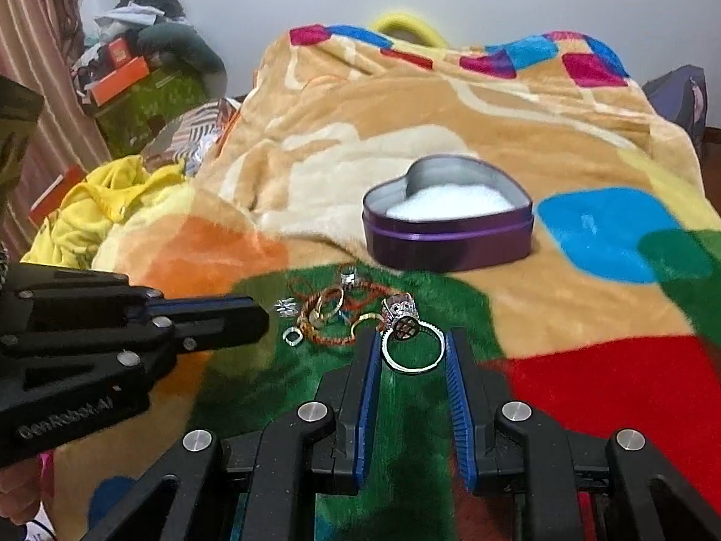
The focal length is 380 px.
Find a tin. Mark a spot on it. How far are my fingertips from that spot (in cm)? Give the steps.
Where the fingertips would meet: pixel (409, 351), depth ≈ 12.9 cm
Tin: pixel (449, 241), depth ≈ 20.2 cm
Forward = object depth - fingertip depth = 20.2 - 12.9 = 7.3 cm
Right of the fingertips ≈ 2.2 cm
Down from the fingertips ≈ -4.0 cm
Straight-line distance = sqrt(forward^2 + right^2 + down^2) = sqrt(7.3^2 + 2.2^2 + (-4.0)^2) = 8.6 cm
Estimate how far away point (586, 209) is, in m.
0.244
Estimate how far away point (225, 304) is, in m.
0.142
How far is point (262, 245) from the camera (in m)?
0.253
